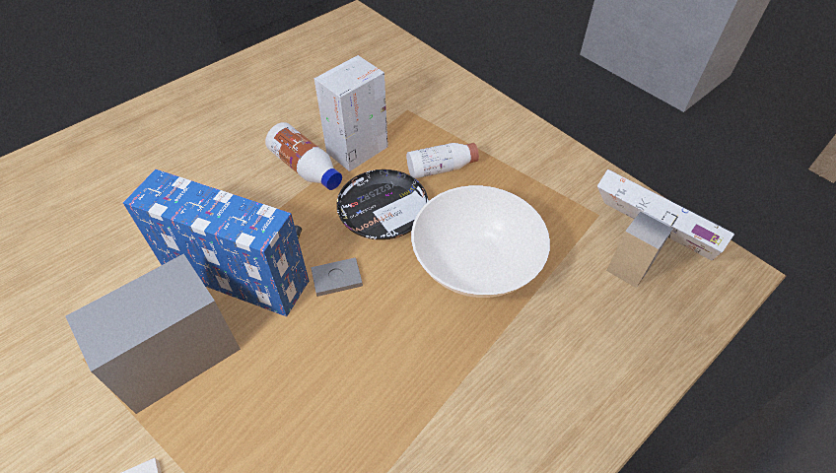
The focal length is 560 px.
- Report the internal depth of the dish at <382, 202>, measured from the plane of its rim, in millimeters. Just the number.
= 16
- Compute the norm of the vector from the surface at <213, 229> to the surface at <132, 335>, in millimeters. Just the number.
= 137
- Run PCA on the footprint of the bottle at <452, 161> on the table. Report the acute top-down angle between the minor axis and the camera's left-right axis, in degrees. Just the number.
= 73
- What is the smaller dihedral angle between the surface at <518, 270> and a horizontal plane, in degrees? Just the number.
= 41
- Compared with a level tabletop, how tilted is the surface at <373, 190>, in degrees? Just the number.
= 1
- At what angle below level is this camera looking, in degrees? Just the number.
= 52
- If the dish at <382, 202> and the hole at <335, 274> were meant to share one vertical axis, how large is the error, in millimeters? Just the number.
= 133
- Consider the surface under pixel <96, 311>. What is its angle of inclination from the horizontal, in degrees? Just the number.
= 0
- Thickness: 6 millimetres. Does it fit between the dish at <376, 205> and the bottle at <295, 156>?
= yep
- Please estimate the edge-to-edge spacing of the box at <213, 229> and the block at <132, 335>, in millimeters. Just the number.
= 21
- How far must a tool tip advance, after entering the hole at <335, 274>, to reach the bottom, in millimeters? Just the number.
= 3
